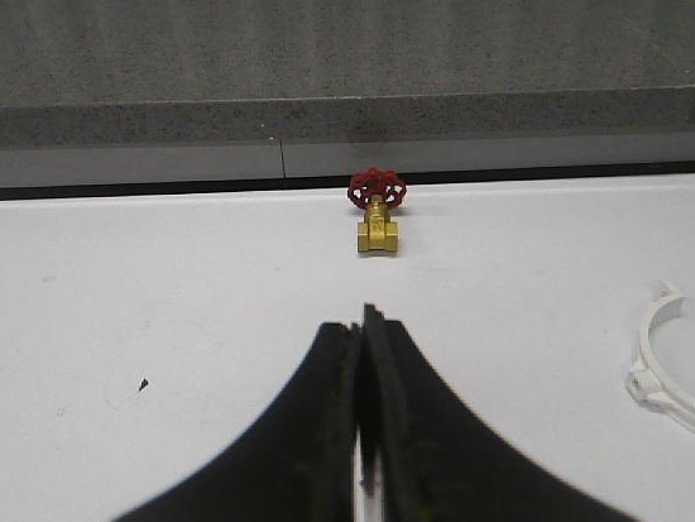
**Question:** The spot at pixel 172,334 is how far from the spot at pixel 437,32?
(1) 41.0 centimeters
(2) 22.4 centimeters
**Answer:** (1) 41.0 centimeters

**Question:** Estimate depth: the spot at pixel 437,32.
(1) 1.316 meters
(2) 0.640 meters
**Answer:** (2) 0.640 meters

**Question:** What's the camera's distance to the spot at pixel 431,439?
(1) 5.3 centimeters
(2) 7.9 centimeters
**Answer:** (2) 7.9 centimeters

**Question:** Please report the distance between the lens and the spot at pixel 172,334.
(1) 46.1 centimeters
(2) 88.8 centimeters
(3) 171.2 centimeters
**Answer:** (1) 46.1 centimeters

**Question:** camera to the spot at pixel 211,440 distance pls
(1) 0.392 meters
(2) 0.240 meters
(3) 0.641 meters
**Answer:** (1) 0.392 meters

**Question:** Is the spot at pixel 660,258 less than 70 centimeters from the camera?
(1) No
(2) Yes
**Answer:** (2) Yes

